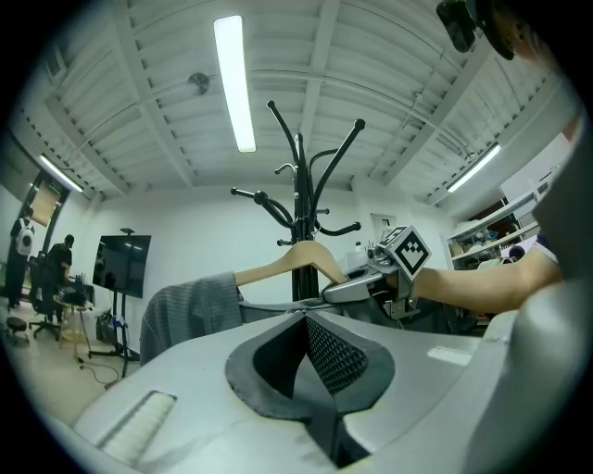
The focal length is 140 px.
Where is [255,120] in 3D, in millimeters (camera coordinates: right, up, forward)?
(-486, 1279, 1208)

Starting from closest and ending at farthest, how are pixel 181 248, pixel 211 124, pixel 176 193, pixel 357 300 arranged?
pixel 357 300, pixel 211 124, pixel 181 248, pixel 176 193

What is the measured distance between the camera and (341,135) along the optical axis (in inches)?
55.68

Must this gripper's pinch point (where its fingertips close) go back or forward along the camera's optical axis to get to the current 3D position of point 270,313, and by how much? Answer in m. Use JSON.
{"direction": "forward", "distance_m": 0.088}

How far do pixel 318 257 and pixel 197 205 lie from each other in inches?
83.86

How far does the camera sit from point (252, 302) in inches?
54.30

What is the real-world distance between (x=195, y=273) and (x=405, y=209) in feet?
9.98

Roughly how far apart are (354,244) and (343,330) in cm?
182.9

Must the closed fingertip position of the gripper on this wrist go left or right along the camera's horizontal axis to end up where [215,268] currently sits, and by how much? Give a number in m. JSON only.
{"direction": "left", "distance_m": 0.975}

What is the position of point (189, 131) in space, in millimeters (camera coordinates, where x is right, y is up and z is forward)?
(-1319, 1278, 1159)

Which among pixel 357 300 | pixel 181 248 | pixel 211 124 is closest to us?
pixel 357 300

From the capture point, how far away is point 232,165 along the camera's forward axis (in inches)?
68.82

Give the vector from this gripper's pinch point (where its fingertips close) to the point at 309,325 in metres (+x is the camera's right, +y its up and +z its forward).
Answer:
(-0.001, -0.013, -0.013)

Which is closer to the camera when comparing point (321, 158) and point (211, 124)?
point (211, 124)

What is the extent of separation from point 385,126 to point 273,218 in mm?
1795

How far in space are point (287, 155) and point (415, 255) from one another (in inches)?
75.20

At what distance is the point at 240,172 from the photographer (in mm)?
1892

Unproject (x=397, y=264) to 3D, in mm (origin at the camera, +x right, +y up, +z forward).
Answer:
(149, -39, 186)

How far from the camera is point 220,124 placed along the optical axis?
1.18 meters

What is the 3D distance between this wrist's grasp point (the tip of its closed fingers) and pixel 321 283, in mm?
1551

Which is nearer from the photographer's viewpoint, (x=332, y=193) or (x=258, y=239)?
(x=258, y=239)

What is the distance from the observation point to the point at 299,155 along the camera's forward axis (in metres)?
0.38

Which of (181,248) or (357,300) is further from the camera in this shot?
(181,248)

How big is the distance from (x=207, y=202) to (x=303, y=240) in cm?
202.4

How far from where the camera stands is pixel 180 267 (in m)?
1.36

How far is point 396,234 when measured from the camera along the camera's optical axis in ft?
0.70

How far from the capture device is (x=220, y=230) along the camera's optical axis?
160.4cm
